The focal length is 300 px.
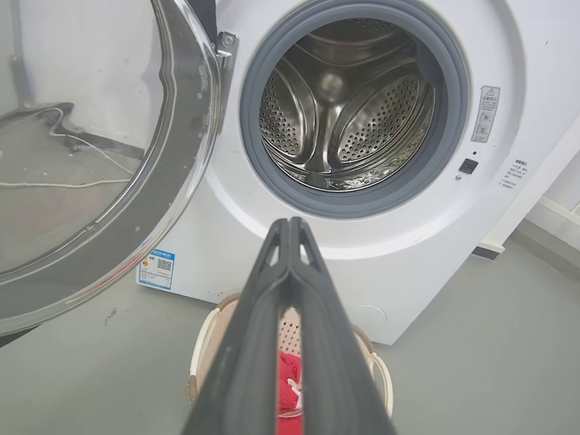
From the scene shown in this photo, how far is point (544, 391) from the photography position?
2.523 feet

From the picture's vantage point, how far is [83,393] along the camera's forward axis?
488mm

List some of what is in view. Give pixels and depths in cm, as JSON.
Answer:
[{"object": "machine", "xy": [394, 266], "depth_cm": 57.4}]

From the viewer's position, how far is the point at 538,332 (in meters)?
0.968

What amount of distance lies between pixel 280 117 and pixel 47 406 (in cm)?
74.2

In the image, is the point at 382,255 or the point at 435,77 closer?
the point at 435,77

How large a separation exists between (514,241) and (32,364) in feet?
6.273

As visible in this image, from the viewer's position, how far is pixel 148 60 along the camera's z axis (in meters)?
0.270

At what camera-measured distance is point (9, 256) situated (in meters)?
0.255

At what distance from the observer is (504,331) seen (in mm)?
925

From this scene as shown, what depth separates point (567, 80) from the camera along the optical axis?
0.379 meters

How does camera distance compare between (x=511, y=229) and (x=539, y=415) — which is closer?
(x=539, y=415)

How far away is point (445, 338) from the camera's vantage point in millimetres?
833

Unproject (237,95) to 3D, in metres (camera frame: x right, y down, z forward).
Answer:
(-0.079, -0.182, 0.440)

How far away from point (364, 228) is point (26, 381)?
62.1 centimetres

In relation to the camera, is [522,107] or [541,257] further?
[541,257]

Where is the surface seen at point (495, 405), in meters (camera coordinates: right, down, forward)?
(0.494, 0.454, 0.699)

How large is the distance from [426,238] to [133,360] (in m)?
0.583
